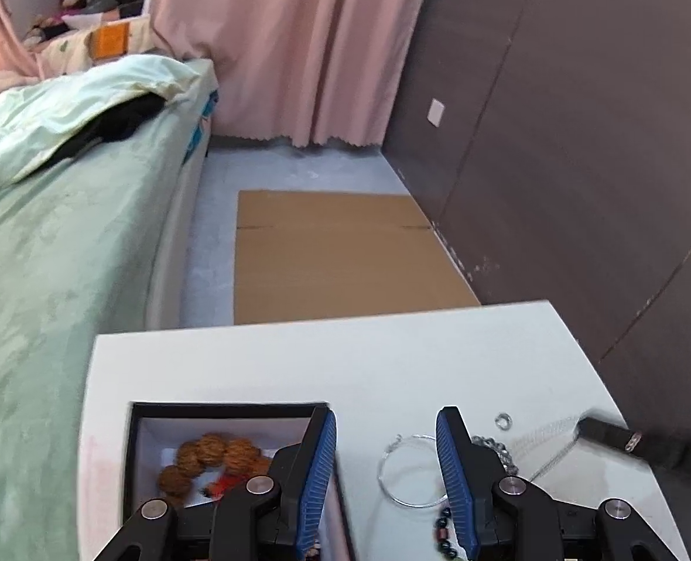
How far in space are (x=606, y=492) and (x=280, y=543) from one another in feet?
0.917

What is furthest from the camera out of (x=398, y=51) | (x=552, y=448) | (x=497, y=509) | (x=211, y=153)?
(x=211, y=153)

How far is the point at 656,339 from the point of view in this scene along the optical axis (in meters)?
0.468

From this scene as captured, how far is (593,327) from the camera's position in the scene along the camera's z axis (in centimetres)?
61.9

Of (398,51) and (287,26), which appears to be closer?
(287,26)

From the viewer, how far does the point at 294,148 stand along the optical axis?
1.612m

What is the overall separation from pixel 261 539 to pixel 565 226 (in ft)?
2.751

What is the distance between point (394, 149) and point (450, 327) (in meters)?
1.407

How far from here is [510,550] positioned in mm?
53

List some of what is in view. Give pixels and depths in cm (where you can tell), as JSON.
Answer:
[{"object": "silver chain necklace", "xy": [554, 461]}, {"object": "brown walnut-bead bracelet", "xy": [211, 457]}, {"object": "dark wall panel", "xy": [615, 121], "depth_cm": 53.4}, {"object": "green cover", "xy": [30, 243]}, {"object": "black jewelry box", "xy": [146, 432], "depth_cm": 15.6}, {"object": "small silver ring", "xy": [504, 419]}]

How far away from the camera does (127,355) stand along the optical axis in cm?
23.1

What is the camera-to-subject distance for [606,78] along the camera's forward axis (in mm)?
531

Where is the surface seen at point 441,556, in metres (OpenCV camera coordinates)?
(0.054, 0.163, 0.162)

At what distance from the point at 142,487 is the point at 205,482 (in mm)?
42

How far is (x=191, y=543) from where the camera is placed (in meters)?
0.058

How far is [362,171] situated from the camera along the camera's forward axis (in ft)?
5.015

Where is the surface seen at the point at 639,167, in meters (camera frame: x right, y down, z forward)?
(0.545, -0.239, 0.496)
